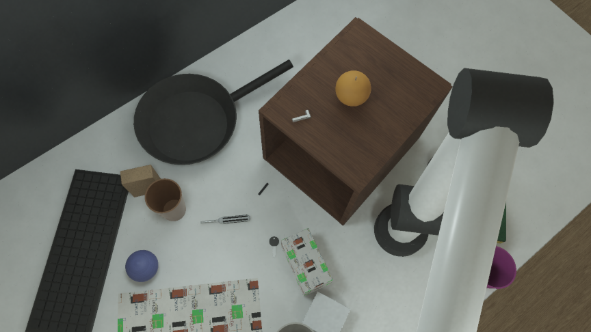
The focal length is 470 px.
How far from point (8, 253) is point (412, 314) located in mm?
883

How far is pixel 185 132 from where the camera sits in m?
1.146

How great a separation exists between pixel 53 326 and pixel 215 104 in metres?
0.602

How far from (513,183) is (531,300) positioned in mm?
848

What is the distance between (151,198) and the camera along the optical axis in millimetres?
1006

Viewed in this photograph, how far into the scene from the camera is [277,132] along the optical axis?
1051 millimetres

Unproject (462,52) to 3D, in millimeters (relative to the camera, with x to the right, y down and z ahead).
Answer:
(443, -303, 1258)

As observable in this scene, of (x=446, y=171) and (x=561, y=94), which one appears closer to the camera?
(x=446, y=171)

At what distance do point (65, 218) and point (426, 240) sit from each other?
79.6cm

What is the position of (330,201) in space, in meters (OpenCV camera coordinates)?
(0.081, 0.081, 1.086)

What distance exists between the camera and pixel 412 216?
0.870m

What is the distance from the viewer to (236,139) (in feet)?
3.767

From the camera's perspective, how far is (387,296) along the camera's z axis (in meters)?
1.024

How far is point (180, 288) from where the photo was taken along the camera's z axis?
101.8 centimetres

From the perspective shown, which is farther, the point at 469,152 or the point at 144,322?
the point at 144,322

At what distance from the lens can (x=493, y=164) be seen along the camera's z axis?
56.5 cm

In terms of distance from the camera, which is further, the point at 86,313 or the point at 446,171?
the point at 86,313

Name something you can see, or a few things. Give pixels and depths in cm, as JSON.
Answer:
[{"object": "box", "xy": [326, 316], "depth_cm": 96.9}, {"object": "keyboard", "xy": [79, 257], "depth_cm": 102.2}, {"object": "cup", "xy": [165, 199], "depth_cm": 106.9}]
